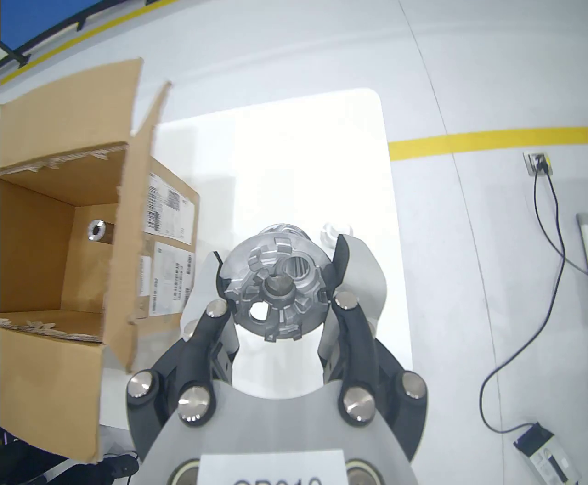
<question>please estimate depth for the toothed metal hub at pixel <275, 294>
Measure in m. Tell me briefly.</question>
<answer>0.10 m or so.</answer>
<question>How much farther from the camera is the point at <317, 157> than the point at <312, 251>, in m? Tell me briefly.</question>
<answer>Estimated 0.28 m.</answer>
<question>closest to cam between the point at <420, 340> and the point at <323, 38>? Answer in a sentence.</question>
<answer>The point at <420, 340> is in front.</answer>
<question>Determine the distance from the point at <317, 157> to the toothed metal hub at pixel <275, 294>. Measure in m. Tell me briefly.</question>
<answer>About 0.33 m.</answer>
<question>Which is more close to camera, the point at <289, 330> or the point at <83, 375>? Tell me briefly.</question>
<answer>Looks like the point at <289, 330>.</answer>
<question>What is the distance between the camera and the point at <119, 114>, in m? Answer in a sentence.</question>
<answer>That's 0.26 m.</answer>
